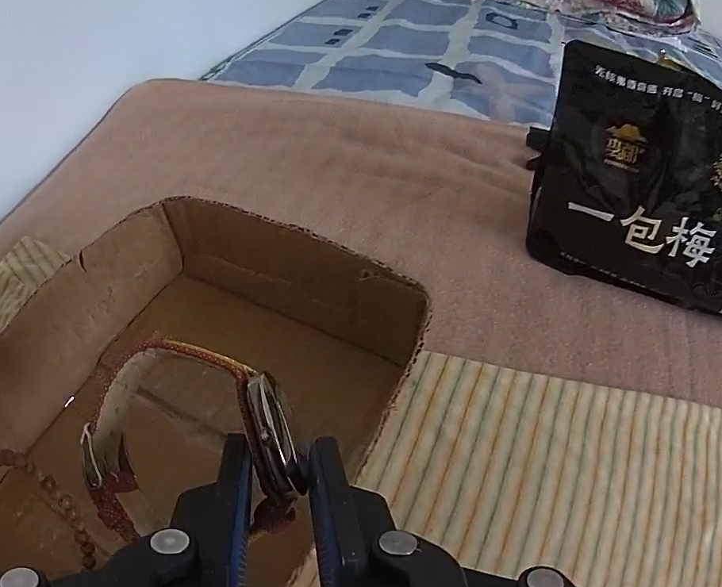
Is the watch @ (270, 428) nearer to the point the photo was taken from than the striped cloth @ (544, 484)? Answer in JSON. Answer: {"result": true}
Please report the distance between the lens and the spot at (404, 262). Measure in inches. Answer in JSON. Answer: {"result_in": 12.3}
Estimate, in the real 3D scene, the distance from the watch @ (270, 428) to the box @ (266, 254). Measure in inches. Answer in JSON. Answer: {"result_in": 6.1}
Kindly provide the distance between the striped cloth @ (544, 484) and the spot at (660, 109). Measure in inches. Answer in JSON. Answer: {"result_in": 8.3}
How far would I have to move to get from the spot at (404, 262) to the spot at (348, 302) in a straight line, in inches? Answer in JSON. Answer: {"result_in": 3.3}
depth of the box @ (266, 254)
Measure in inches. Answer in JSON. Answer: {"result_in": 9.9}
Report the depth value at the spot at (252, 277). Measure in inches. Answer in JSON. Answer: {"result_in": 10.4}
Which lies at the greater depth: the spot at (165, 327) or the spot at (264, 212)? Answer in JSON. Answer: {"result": "spot at (264, 212)"}
